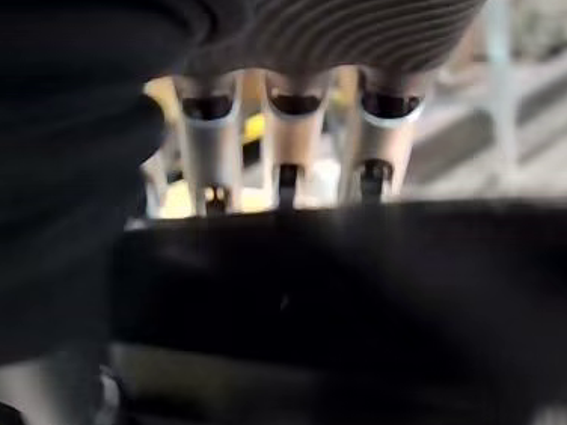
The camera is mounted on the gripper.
<question>camera to the point at 148,389 distance pls
[centimeters] No need to be exact.</question>
<answer>13 cm</answer>
<question>Guess how far the point at 79,231 is from the lens. [centimeters] No need to be exact.</question>
<answer>6 cm</answer>
<question>How much farther into the scene does the point at 229,157 lie than the point at 30,345 in centimeters? No need to be exact.</question>
<answer>7 cm</answer>
<question>Of the point at 531,329 and the point at 17,264, which lies nearer to the camera?</question>
<answer>The point at 17,264</answer>
<question>depth from camera for the point at 317,97
[centimeters] No need to be exact.</question>
<answer>12 cm</answer>
<question>Estimate the real-world distance between the point at 148,389 and the point at 30,345. [centimeters] No need to be exact.</question>
<answer>7 cm</answer>
<question>How much distance lies between the point at 317,97 and the point at 229,157, point to point in centimeters? No need to be exact.</question>
<answer>3 cm</answer>
